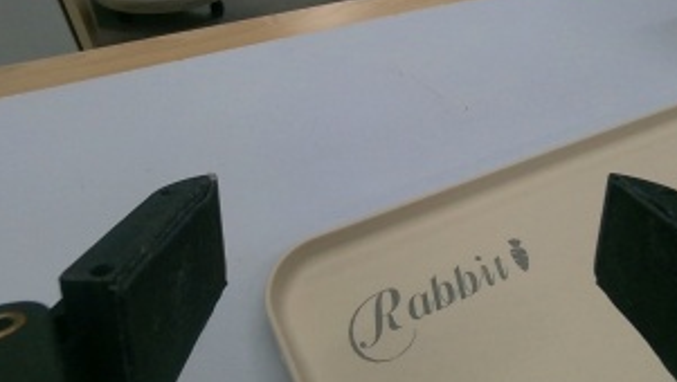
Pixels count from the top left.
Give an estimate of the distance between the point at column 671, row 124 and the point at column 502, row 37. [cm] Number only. 15.6
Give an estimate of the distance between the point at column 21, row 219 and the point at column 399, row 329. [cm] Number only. 20.9
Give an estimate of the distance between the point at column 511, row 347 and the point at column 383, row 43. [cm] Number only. 28.1
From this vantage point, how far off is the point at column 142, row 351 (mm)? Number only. 70
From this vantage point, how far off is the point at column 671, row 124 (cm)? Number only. 31.4
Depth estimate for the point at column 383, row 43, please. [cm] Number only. 40.7
